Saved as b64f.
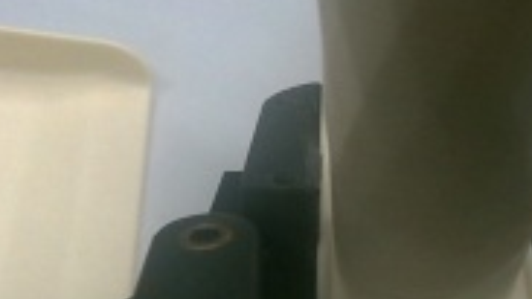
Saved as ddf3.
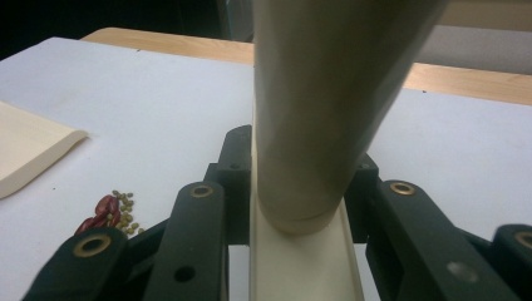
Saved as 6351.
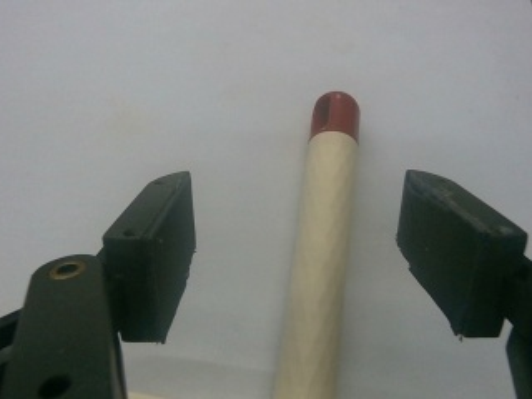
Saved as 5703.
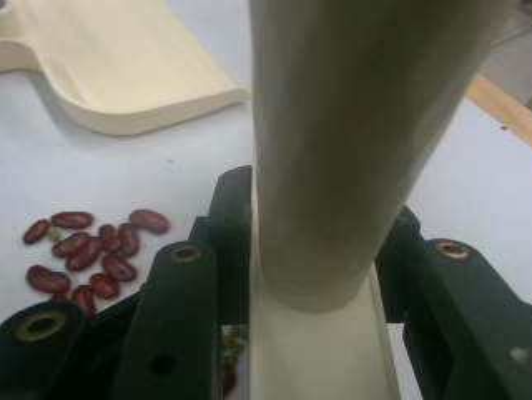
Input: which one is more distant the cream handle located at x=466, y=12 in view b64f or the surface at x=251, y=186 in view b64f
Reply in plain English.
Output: Comparing the cream handle located at x=466, y=12 in view b64f with the surface at x=251, y=186 in view b64f, the object at greater depth is the surface at x=251, y=186 in view b64f.
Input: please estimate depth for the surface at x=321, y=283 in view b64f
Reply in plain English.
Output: The estimated depth of the surface at x=321, y=283 in view b64f from the camera is 8 centimetres.
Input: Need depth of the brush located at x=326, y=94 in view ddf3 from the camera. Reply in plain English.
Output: The depth of the brush located at x=326, y=94 in view ddf3 is 5 centimetres.
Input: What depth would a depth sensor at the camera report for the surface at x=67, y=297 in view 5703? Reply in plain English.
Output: From the lens, the surface at x=67, y=297 in view 5703 is about 14 centimetres away.
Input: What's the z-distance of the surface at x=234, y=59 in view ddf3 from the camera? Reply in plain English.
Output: The range from the camera to the surface at x=234, y=59 in view ddf3 is 42 centimetres.
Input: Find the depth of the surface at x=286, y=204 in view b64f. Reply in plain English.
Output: The photo places the surface at x=286, y=204 in view b64f at a depth of 8 centimetres.
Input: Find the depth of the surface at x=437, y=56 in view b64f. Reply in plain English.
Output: From the look of it, the surface at x=437, y=56 in view b64f is 5 centimetres from the camera.
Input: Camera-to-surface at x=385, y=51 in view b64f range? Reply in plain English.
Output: The distance from the camera to the surface at x=385, y=51 in view b64f is 5 centimetres.
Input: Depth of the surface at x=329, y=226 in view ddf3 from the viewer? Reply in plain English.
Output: The photo places the surface at x=329, y=226 in view ddf3 at a depth of 8 centimetres.
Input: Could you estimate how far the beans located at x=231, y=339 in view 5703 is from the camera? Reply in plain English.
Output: The beans located at x=231, y=339 in view 5703 appears at a camera distance of 14 centimetres.
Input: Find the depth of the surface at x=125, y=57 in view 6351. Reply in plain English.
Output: The surface at x=125, y=57 in view 6351 is at a depth of 25 centimetres.
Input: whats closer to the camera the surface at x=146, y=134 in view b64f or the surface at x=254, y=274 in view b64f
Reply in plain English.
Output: The nearer to the camera, of the surface at x=146, y=134 in view b64f and the surface at x=254, y=274 in view b64f, is the surface at x=254, y=274 in view b64f.
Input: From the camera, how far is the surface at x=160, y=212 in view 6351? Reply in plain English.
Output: Measured from the camera, the surface at x=160, y=212 in view 6351 is 8 centimetres away.
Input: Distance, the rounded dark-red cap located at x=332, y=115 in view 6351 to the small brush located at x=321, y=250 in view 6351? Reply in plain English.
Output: distance from the rounded dark-red cap located at x=332, y=115 in view 6351 to the small brush located at x=321, y=250 in view 6351 is roughly 7 centimetres
